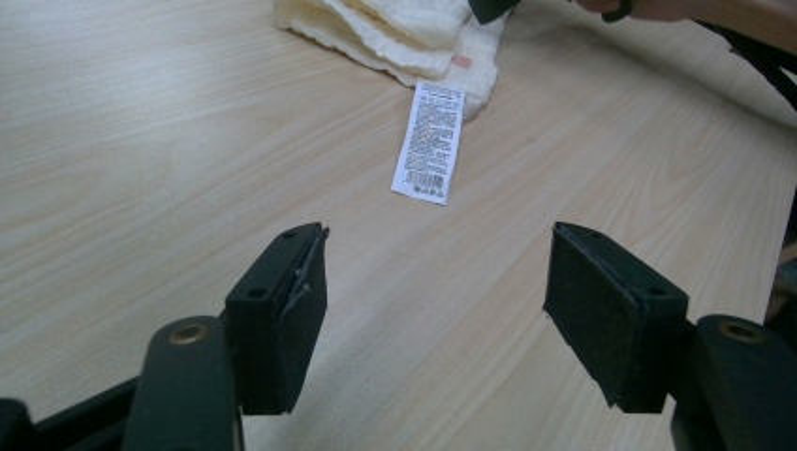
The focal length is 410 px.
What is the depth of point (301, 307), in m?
0.082
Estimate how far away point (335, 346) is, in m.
0.150
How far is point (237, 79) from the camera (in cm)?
22.5
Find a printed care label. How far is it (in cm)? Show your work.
Pixel: (427, 158)
Endpoints: (407, 137), (456, 149)
Span in pixels = √((456 - 407)² + (149 - 137)²) = 50 px
Physical span ≈ 2.7 cm
Distance = focal length × physical span / span in pixels = 410 × 2.7 / 50 = 22.1 cm
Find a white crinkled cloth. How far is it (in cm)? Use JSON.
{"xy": [420, 40], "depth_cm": 27.8}
